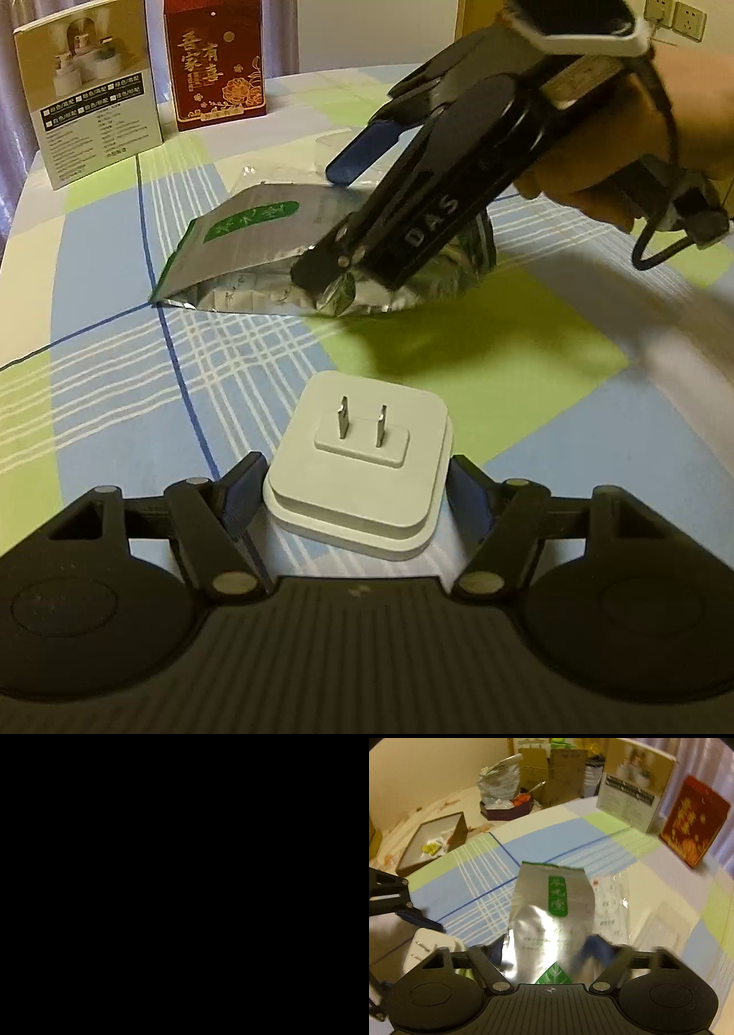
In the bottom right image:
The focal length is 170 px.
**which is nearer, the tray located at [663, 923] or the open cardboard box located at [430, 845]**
the tray

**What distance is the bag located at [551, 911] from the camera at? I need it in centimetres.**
11.8 centimetres

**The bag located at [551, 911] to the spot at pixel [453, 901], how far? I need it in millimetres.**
133 millimetres

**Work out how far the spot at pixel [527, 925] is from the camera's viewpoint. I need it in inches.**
4.5 inches

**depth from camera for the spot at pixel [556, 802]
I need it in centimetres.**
95.5 centimetres

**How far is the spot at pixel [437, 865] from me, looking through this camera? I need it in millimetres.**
215 millimetres

